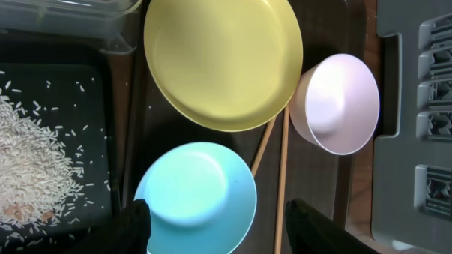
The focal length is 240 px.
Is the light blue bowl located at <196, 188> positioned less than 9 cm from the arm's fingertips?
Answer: No.
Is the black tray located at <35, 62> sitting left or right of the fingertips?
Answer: Left.
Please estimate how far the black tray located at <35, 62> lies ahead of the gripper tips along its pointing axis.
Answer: 14.6 cm.
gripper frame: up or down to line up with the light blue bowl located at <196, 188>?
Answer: Down.
